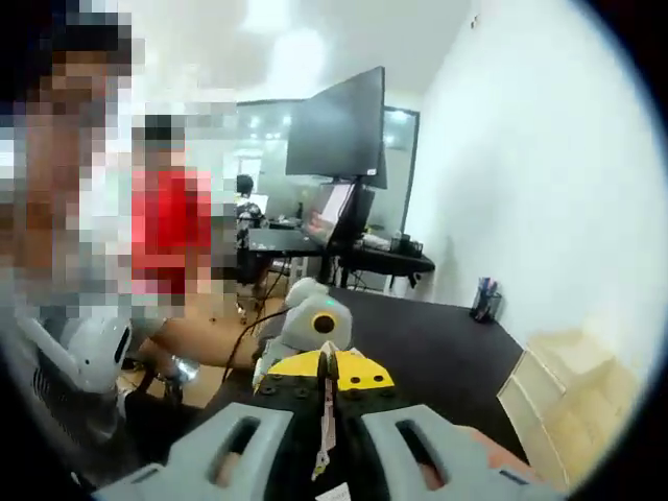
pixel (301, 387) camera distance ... 69 millimetres.
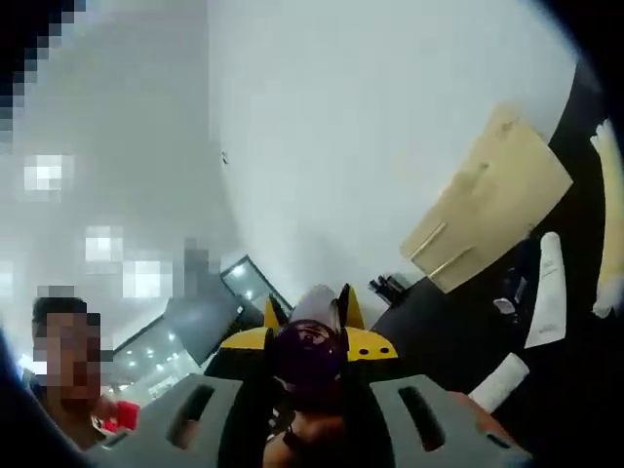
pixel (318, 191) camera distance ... 866 millimetres.
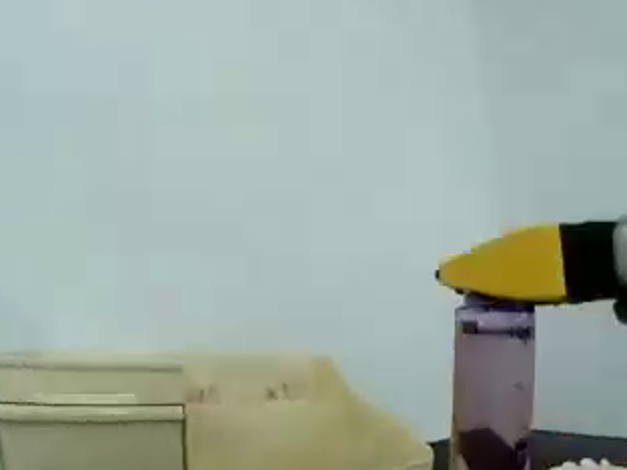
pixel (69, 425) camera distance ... 207 millimetres.
